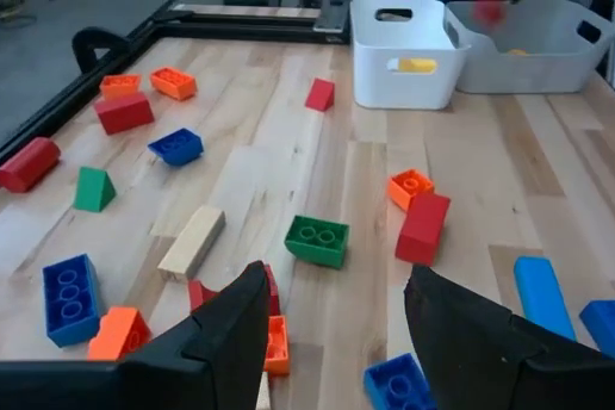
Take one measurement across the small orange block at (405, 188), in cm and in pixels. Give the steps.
Real size ≈ 3.7 cm
Edge pixels: (392, 198), (423, 176)
Apparent size = sqrt((423 - 392)^2 + (198 - 176)^2) = 38 px
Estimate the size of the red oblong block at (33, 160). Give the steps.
Real size ≈ 6.4 cm
Edge pixels: (4, 186), (54, 143)
Apparent size = sqrt((54 - 4)^2 + (186 - 143)^2) = 66 px
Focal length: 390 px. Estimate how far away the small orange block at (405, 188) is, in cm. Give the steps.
Depth = focal length * real size / apparent size = 390 * 3.7 / 38 = 38.0 cm
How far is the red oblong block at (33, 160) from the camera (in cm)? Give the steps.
Depth = focal length * real size / apparent size = 390 * 6.4 / 66 = 37.8 cm
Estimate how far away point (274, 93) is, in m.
0.538
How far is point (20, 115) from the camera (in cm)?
219.5
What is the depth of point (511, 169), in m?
0.409
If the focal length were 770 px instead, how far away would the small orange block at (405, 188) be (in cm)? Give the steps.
Depth = focal length * real size / apparent size = 770 * 3.7 / 38 = 75.0 cm
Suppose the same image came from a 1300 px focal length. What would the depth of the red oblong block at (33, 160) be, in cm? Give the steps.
Depth = focal length * real size / apparent size = 1300 * 6.4 / 66 = 126.1 cm
